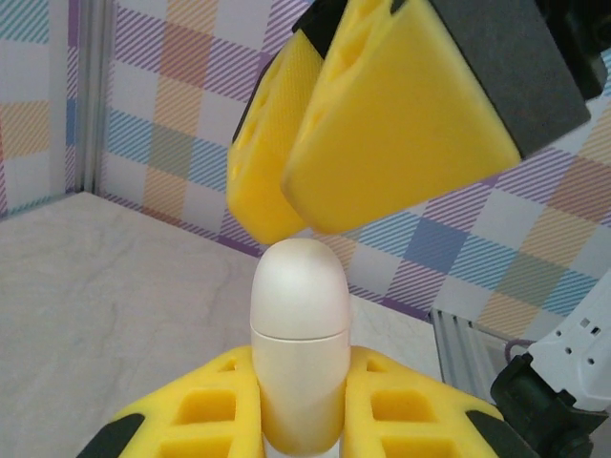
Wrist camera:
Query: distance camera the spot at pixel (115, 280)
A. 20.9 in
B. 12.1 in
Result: A
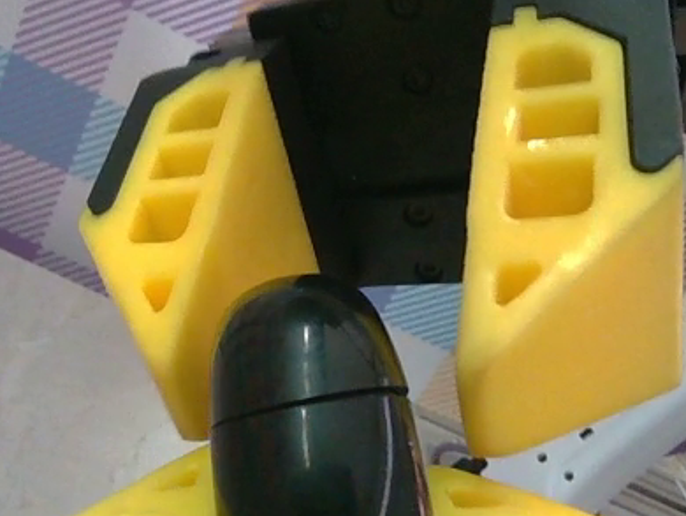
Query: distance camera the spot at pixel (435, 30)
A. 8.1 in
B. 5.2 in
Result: B
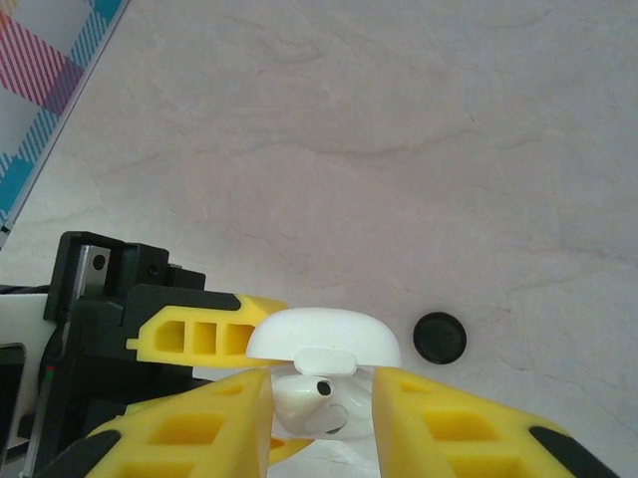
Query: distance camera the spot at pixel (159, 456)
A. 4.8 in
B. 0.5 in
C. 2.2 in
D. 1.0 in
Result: C
